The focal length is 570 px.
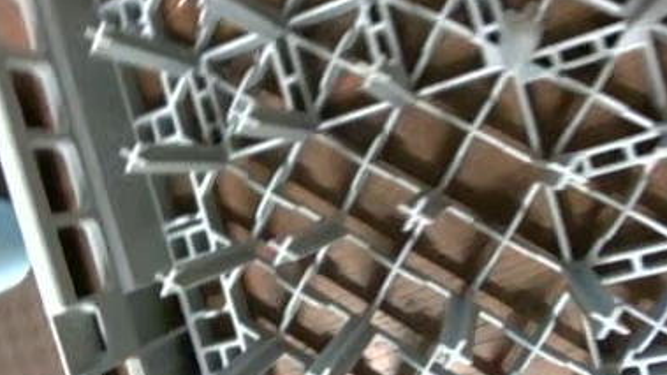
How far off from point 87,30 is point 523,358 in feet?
0.937

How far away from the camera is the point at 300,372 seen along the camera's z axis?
0.323 meters

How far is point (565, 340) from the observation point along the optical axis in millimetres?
275

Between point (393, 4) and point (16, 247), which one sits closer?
point (393, 4)

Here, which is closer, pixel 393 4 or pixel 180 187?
pixel 393 4

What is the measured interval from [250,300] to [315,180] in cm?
8.0

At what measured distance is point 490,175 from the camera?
284 millimetres

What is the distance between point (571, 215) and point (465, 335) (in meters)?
0.082

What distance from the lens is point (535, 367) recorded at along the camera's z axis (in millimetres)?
281

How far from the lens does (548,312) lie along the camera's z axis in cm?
27.4

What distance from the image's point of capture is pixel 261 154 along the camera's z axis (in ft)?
1.026

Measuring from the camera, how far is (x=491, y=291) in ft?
0.944

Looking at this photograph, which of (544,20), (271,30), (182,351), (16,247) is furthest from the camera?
(16,247)

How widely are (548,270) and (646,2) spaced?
12.6 cm

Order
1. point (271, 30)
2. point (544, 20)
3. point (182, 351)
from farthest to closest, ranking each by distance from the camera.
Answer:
point (182, 351) → point (271, 30) → point (544, 20)

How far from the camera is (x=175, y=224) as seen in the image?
0.320 meters

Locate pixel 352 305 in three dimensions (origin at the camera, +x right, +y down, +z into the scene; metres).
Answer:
(0.011, 0.065, 0.311)

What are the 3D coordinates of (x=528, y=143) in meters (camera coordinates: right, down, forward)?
(0.093, -0.021, 0.275)

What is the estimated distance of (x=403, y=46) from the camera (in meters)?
0.288

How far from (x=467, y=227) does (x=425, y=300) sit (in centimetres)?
4.5

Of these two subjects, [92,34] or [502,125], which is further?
[92,34]

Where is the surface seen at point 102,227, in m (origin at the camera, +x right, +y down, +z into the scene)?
(-0.114, 0.020, 0.281)

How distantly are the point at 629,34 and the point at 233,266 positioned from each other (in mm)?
213
